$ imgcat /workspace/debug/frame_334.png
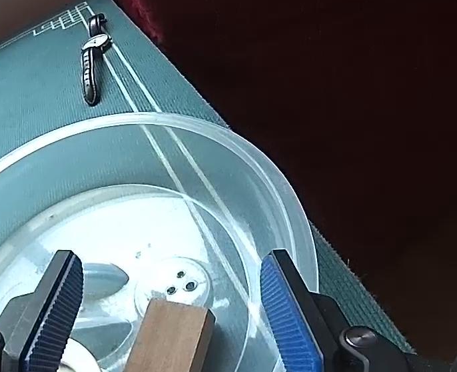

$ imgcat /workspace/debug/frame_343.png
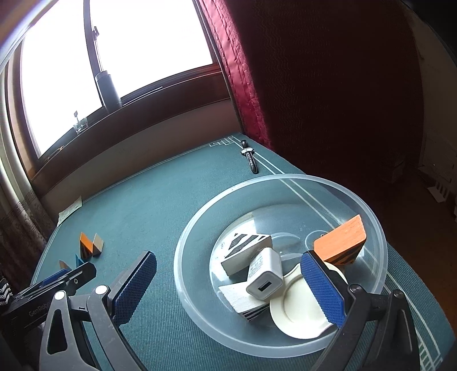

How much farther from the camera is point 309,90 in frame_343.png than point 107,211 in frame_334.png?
11.7 centimetres
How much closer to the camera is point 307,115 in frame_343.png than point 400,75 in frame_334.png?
18.5 centimetres
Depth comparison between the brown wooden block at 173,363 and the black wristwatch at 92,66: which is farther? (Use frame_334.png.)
the black wristwatch
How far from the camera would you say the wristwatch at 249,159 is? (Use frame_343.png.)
about 36.0 centimetres
